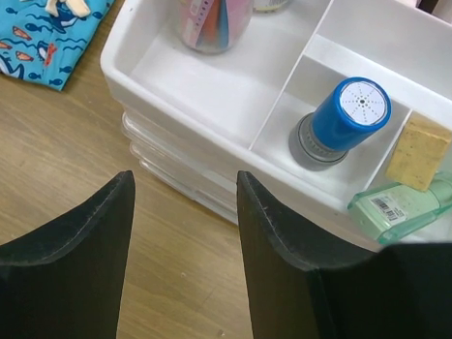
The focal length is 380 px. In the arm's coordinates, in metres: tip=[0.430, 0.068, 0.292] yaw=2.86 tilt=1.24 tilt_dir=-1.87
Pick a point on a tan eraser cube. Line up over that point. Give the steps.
Tan eraser cube: at (424, 141)
Going straight down, the gripper lands at: (184, 241)
Error right in the picture ≈ 0.119 m
Error up in the picture ≈ 0.026 m
Picture right, in the arm's axes = (cos(yaw), sin(yaw)) = (cos(2.86), sin(2.86)) = (-0.961, 0.278)
Picture up, in the arm's axes = (-sin(yaw), cos(yaw)) = (-0.278, -0.961)
Move = error right × picture right + error up × picture up = 0.119 × (-0.961, 0.278) + 0.026 × (-0.278, -0.961) = (-0.122, 0.008) m
Goal = tip + move = (0.430, 0.068) + (-0.122, 0.008) = (0.308, 0.076) m
Distance to move = √((-0.122)² + 0.008²) = 0.122 m
Lined up already (within 0.02 m)? 0.122 ≥ 0.02, so no
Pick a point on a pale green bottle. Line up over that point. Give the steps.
Pale green bottle: at (389, 212)
Going straight down, the gripper lands at: (184, 241)
Error right in the picture ≈ 0.098 m
Error up in the picture ≈ -0.008 m, after correcting for the viewing angle (in raw pixels, the point is above the landing spot)
Picture right, in the arm's axes = (cos(yaw), sin(yaw)) = (cos(2.86), sin(2.86)) = (-0.961, 0.278)
Picture up, in the arm's axes = (-sin(yaw), cos(yaw)) = (-0.278, -0.961)
Move = error right × picture right + error up × picture up = 0.098 × (-0.961, 0.278) + (-0.008) × (-0.278, -0.961) = (-0.092, 0.035) m
Goal = tip + move = (0.430, 0.068) + (-0.092, 0.035) = (0.338, 0.103) m
Distance to move = √((-0.092)² + 0.035²) = 0.098 m
Lined up already (within 0.02 m)? 0.098 ≥ 0.02, so no
